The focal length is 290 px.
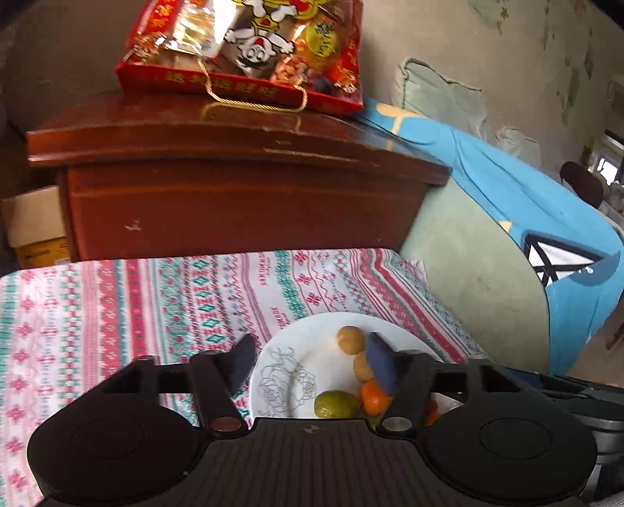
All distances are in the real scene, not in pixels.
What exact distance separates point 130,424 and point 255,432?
31 millimetres

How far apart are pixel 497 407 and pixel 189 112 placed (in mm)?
295

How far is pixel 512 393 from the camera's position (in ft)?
0.205

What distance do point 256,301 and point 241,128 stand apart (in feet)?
0.552

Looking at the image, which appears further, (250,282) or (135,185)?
(250,282)

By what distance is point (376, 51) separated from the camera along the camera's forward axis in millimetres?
563

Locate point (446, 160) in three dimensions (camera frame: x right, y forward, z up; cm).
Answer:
(20.0, 38.1, 16.1)

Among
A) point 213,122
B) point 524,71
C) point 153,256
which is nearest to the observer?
point 213,122

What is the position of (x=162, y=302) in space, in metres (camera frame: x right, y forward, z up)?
(-0.144, 0.252, -0.033)

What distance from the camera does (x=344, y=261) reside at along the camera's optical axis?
37.6cm

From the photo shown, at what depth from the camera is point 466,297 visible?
0.375 metres

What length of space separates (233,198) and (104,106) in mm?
190

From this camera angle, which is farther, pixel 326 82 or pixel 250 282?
pixel 326 82

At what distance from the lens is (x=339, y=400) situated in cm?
20.1

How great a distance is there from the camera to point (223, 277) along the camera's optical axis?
29.6 centimetres

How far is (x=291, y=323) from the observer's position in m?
0.268

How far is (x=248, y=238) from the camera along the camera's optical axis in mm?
300

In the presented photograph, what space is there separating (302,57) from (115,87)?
386 millimetres

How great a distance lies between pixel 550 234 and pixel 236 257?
0.368 metres

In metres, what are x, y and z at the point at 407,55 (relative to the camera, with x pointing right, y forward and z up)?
(0.252, 0.593, 0.568)

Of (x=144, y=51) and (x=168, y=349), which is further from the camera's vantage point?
(x=144, y=51)

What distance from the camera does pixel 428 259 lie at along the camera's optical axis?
16.95 inches

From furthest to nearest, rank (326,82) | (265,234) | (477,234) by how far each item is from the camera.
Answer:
(326,82) → (477,234) → (265,234)
